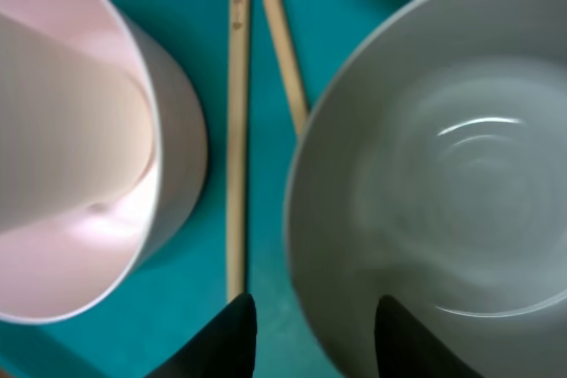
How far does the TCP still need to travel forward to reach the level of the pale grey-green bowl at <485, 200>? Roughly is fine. ~3 cm
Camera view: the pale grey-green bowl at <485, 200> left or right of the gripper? right
